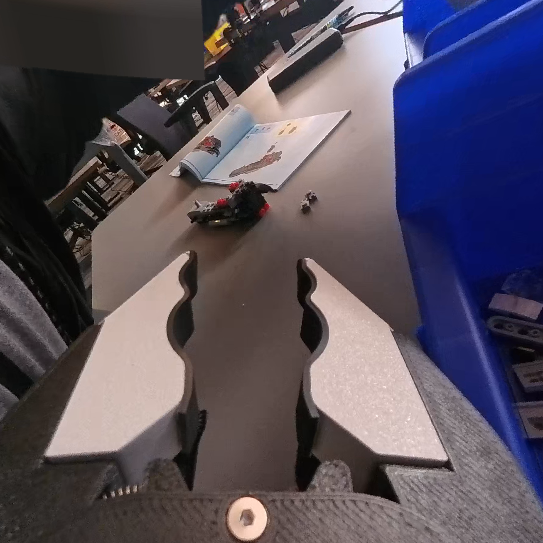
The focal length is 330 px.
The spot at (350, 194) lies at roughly 28.1 centimetres from the camera.
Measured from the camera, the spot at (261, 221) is 33.0 centimetres away.
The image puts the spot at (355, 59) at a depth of 48.8 centimetres.
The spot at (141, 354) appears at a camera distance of 8.1 centimetres.
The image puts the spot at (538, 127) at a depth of 12.5 centimetres.
